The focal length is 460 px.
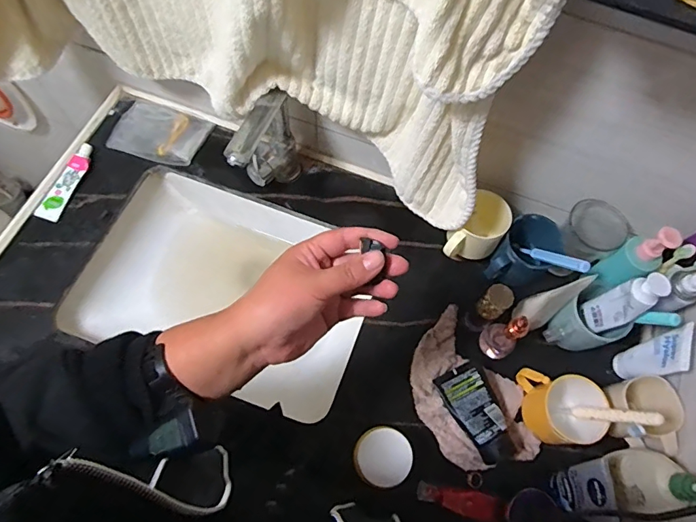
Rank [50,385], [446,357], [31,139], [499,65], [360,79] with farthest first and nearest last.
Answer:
[31,139] → [446,357] → [360,79] → [499,65] → [50,385]

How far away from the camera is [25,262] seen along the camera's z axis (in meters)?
0.72

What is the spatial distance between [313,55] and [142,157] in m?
0.37

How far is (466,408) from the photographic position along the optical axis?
0.61 meters

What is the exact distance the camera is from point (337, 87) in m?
0.61

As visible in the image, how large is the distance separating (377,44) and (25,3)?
48.5 centimetres

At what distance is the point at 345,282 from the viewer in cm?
36.2

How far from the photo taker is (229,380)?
0.36 m

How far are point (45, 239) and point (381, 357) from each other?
54.4 cm

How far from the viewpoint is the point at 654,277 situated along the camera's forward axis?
52.5cm

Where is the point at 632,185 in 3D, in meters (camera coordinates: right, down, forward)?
(0.400, -0.106, 0.624)

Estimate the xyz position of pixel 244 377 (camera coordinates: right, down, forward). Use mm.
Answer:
(-81, 93, 371)

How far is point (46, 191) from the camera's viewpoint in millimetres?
761

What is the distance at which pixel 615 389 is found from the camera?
23.84 inches

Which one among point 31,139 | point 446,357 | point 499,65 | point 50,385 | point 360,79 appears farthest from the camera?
point 31,139

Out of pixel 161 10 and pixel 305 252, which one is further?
pixel 161 10

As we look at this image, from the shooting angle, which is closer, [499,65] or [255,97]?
[499,65]

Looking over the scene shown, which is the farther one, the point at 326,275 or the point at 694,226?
the point at 694,226

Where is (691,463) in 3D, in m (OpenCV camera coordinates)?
(0.414, 0.244, 0.531)

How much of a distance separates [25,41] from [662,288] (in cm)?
90.3

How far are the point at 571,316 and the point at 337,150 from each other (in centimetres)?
44.9

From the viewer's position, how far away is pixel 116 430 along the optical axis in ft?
1.16

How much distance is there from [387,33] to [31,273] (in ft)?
2.02
